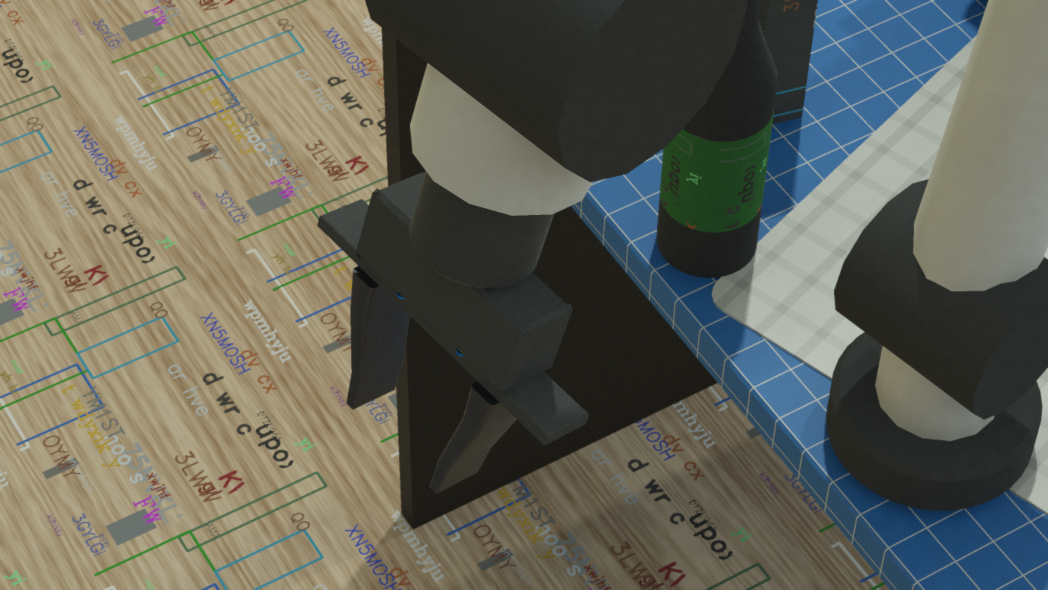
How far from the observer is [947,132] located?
126.5 cm

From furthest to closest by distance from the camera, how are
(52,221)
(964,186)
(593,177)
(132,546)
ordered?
(52,221), (132,546), (964,186), (593,177)

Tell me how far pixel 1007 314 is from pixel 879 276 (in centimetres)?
7.1

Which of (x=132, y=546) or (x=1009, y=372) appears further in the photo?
(x=132, y=546)

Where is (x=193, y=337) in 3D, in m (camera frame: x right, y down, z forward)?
(-0.293, 0.037, 2.251)

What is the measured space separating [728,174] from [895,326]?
160 mm

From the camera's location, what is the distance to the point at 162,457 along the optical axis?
2165 mm

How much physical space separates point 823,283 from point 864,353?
3.51 inches

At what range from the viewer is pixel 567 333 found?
2044mm

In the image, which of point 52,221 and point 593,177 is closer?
point 593,177

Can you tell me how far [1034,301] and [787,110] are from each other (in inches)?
13.01

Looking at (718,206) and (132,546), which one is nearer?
(718,206)

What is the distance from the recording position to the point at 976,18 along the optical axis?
1642 mm

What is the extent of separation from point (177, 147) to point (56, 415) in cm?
32.9

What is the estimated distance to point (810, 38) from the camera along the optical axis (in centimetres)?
152.9

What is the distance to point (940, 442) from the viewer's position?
1372 millimetres

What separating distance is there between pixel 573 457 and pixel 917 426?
0.822 metres

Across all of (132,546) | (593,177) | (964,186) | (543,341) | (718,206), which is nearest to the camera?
(593,177)

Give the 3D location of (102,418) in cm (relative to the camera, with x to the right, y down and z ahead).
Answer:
(-36.3, 10.7, 219.1)

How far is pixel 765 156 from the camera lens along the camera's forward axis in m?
1.438

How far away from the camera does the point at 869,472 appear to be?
1.380 m

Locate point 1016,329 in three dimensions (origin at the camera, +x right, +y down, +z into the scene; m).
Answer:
(0.248, 0.018, 1.281)

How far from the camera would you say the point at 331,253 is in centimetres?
231.8
